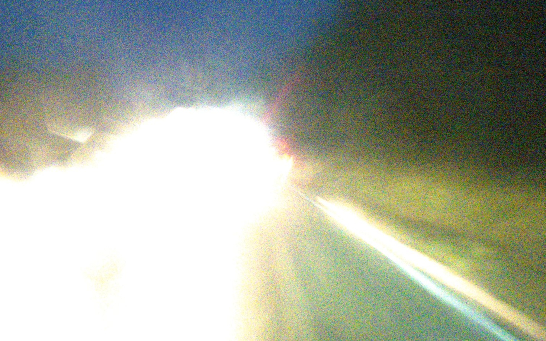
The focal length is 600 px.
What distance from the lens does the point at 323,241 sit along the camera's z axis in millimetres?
10624

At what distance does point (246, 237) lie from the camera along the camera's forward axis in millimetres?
11208

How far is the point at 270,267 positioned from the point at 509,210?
4.85 m

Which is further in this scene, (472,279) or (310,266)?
(310,266)

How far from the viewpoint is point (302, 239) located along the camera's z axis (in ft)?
37.4

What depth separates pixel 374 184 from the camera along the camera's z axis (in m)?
20.9

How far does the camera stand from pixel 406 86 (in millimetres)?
26267

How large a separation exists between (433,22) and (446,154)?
308 inches

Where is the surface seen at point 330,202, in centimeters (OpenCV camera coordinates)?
(177, 93, 1847)

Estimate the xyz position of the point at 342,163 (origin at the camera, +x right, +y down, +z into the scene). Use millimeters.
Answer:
(4031, -404, 34991)

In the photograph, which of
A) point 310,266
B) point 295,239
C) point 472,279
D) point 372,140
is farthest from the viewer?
point 372,140

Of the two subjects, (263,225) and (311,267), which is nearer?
(311,267)

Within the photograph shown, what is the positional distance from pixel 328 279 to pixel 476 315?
2134mm

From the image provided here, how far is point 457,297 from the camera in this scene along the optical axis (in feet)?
22.1

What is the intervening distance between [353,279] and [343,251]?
6.79 feet

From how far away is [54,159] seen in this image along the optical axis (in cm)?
1083

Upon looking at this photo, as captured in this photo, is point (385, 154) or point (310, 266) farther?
point (385, 154)

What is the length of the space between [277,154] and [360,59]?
11.5 metres

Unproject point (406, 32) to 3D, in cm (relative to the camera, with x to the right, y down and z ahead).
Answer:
(560, -553, 2507)

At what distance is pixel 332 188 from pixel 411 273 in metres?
16.6

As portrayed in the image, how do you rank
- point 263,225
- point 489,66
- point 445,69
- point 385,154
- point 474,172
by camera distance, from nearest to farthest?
point 263,225
point 474,172
point 489,66
point 445,69
point 385,154

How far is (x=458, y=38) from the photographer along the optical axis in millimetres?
21663

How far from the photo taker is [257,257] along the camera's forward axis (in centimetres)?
917
